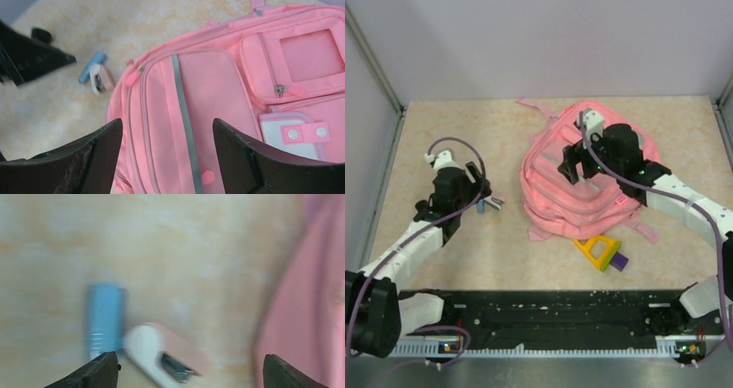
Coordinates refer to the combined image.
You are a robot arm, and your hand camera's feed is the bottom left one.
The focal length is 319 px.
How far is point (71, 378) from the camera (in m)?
0.110
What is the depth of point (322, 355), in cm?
22.2
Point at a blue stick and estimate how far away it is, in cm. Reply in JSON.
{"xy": [105, 318], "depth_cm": 22.4}
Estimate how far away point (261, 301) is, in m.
0.294
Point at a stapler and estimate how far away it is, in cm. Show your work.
Position in the image: (165, 362)
Edges: (133, 328), (190, 377)
Size in the image = √((190 − 133)² + (377 − 328)²) = 75 px
Real size ≈ 5.6 cm
Depth = focal length × real size ÷ size in the image = 319 × 5.6 ÷ 75 = 23.8 cm
